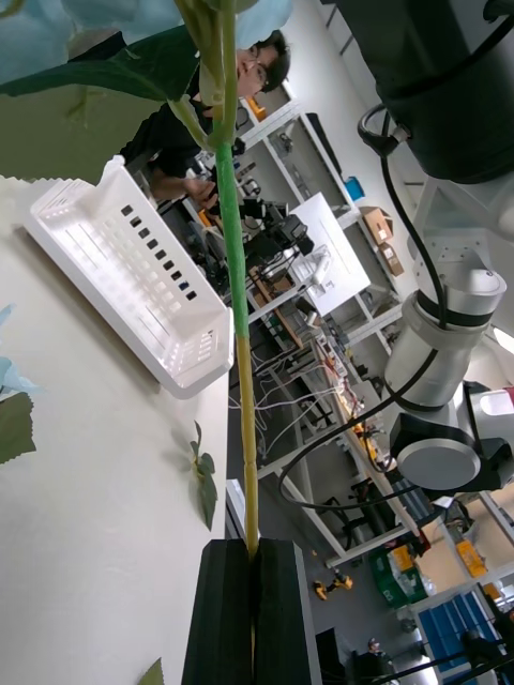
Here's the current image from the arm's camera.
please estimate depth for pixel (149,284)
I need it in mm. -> 822 mm.
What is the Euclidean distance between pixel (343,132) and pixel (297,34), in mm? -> 1230 mm.
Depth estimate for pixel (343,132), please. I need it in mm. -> 5386 mm.
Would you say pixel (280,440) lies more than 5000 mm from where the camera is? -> No.
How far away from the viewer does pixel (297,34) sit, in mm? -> 4966 mm.
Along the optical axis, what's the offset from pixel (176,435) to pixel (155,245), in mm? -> 166 mm.
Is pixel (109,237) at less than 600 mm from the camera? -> No.
